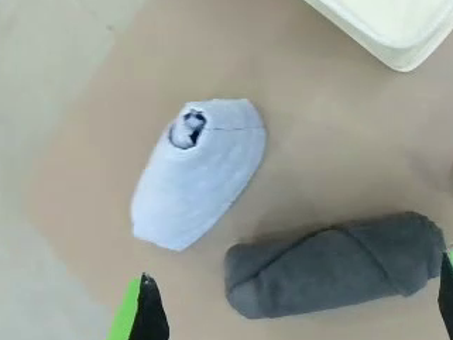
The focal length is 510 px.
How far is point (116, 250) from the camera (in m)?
0.598
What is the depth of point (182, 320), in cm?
57.4
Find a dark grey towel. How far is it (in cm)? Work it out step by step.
Position in the image: (361, 261)
Edges: (226, 286), (443, 248)
Size in the image = √((443 - 226)² + (286 - 248)²) = 220 px
Physical size ≈ 20.5 cm
Distance from the camera = focal length · physical size / size in the image = 510 · 20.5 / 220 = 47.5 cm
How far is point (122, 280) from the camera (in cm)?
59.8
